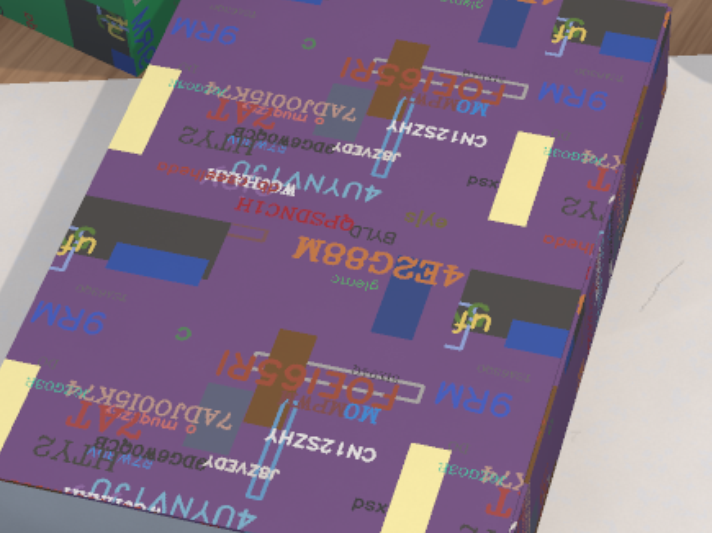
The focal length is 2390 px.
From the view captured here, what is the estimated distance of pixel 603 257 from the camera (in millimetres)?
574

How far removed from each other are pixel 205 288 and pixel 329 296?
0.029 m

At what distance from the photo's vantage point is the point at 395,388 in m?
0.539

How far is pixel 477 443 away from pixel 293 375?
4.6 centimetres

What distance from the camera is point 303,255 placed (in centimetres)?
56.6

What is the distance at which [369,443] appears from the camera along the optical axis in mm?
530

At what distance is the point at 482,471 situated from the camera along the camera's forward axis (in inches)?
20.61

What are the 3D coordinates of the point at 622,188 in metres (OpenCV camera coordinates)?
(0.066, -0.019, 0.586)

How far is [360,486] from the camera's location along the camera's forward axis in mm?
523

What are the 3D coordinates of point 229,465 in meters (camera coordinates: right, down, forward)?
(-0.028, 0.044, 0.528)

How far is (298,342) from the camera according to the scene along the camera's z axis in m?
0.549

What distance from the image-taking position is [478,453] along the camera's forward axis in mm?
527

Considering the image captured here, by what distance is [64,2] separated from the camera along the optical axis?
2.120 feet

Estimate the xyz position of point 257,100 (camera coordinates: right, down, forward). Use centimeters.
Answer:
(-2.5, -4.2, 59.9)
